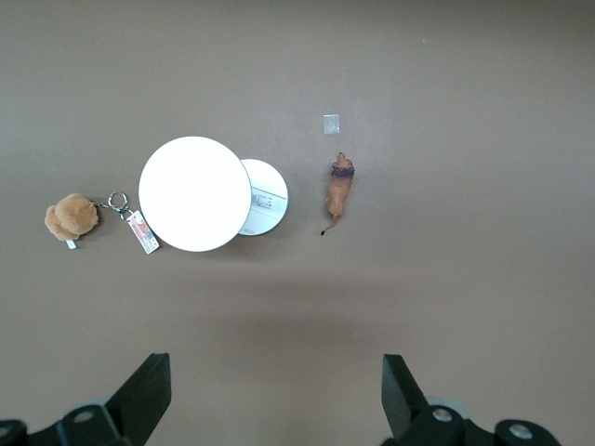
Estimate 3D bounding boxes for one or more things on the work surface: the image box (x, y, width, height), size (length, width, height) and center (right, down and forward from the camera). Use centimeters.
1. white round lamp: [139, 137, 148, 115]; [13.8, 11.2, 22.4]; [-8.8, -3.5, 47.6] cm
2. brown toy animal: [321, 152, 34, 83]; [11.9, 3.1, 6.3]; [6.0, -4.1, 55.3] cm
3. brown toy animal: [45, 193, 54, 48]; [7.5, 6.1, 4.4]; [-35.5, -0.8, 57.5] cm

